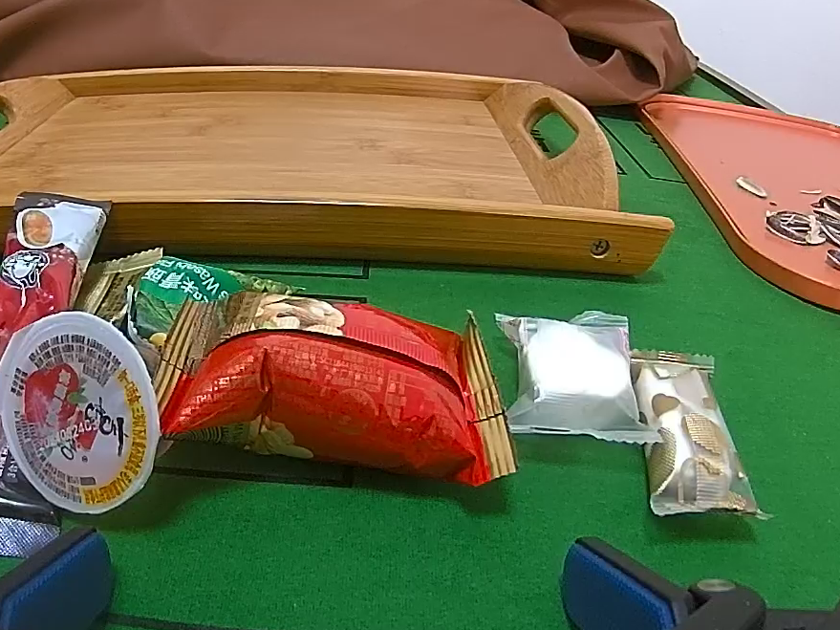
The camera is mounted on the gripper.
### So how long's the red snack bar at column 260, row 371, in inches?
3.6

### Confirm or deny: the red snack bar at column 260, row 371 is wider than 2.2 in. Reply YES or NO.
NO.

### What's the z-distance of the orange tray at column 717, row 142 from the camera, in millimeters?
464

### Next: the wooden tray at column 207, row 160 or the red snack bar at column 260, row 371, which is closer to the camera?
red snack bar

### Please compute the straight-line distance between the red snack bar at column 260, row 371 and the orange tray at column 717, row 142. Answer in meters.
0.455

